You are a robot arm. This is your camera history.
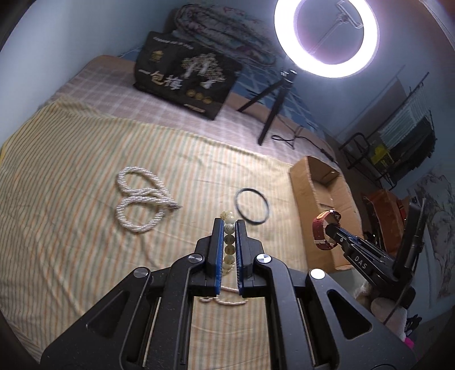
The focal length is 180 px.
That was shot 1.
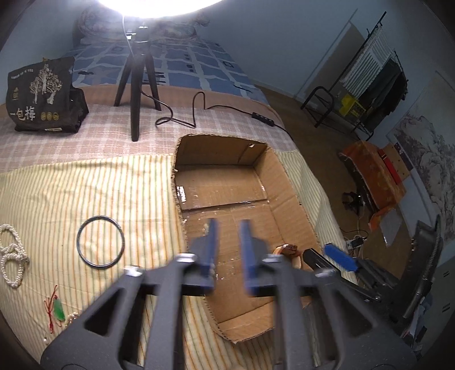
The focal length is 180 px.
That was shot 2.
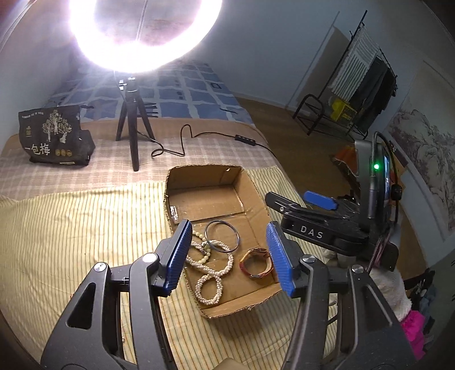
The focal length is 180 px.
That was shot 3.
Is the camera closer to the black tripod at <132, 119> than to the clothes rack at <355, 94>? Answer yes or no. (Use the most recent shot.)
Yes
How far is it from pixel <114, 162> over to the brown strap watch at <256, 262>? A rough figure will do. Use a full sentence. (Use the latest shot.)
The distance from pixel <114, 162> to the brown strap watch at <256, 262> is 382 mm.
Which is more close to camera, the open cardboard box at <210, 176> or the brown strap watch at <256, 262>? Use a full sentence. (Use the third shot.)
Of the open cardboard box at <210, 176> and the brown strap watch at <256, 262>, the one in front from the camera's view is the brown strap watch.
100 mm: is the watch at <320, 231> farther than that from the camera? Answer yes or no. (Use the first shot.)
Yes
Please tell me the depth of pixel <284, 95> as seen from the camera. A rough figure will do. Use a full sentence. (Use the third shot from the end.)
Pixel <284, 95> lies at roughly 373 mm from the camera.
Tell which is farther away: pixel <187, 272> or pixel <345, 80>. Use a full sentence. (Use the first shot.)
Comparing pixel <345, 80> and pixel <187, 272>, the more distant object is pixel <345, 80>.
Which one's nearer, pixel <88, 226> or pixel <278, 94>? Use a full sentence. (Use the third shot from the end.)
Depth-wise, of pixel <88, 226> and pixel <278, 94>, the nearer is pixel <88, 226>.
